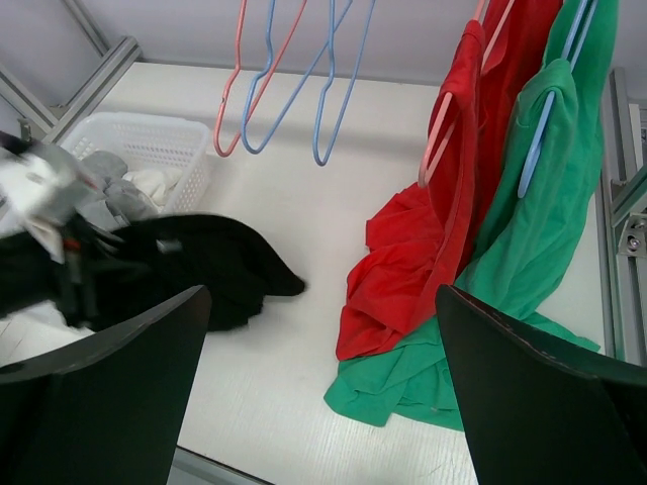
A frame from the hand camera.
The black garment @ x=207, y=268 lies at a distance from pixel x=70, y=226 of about 12.2 centimetres.
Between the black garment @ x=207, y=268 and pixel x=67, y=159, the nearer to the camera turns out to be pixel x=67, y=159.
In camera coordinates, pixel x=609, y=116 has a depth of 61.9 centimetres.
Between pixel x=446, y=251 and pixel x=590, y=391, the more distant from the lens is pixel x=446, y=251.
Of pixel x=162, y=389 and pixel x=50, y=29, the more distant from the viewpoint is pixel x=50, y=29.
